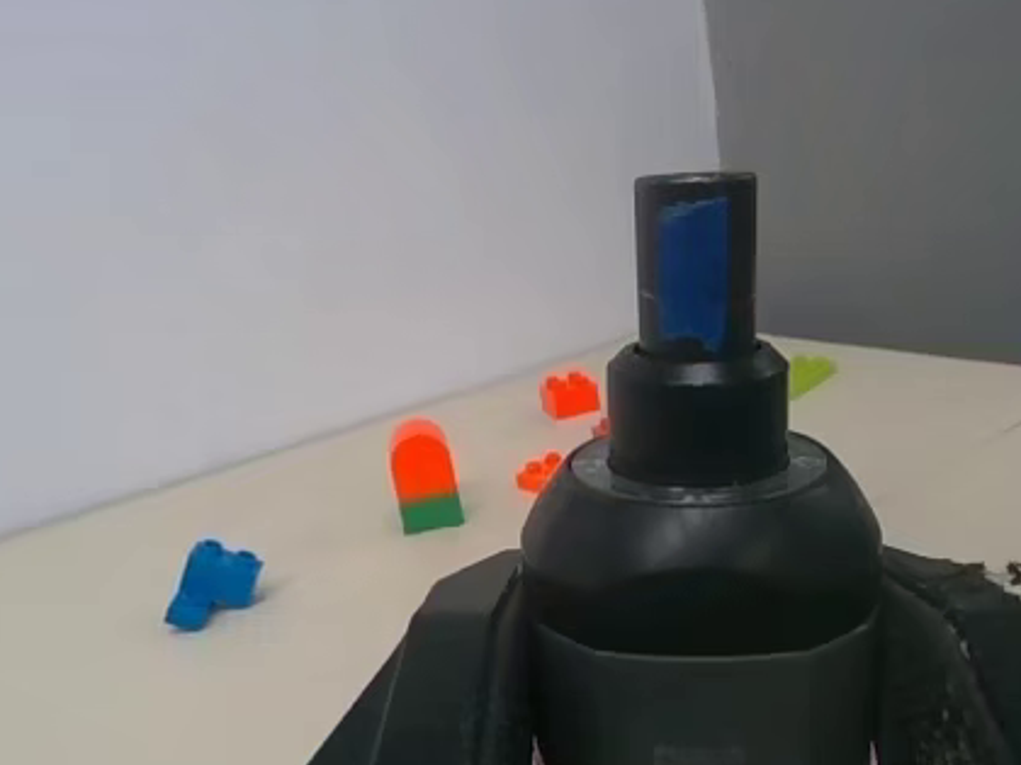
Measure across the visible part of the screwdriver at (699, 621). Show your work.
Real size ≈ 3.1 cm
Edges: (523, 621), (876, 621)
Size in pixels = 876 - 523 = 353 px
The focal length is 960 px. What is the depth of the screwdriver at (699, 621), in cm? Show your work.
Distance = focal length * real size / size in pixels = 960 * 3.1 / 353 = 8.4 cm
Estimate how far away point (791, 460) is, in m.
0.086
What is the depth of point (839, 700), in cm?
8.1
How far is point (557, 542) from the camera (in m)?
0.083
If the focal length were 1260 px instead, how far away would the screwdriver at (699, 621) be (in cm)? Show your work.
Distance = focal length * real size / size in pixels = 1260 * 3.1 / 353 = 11.1 cm
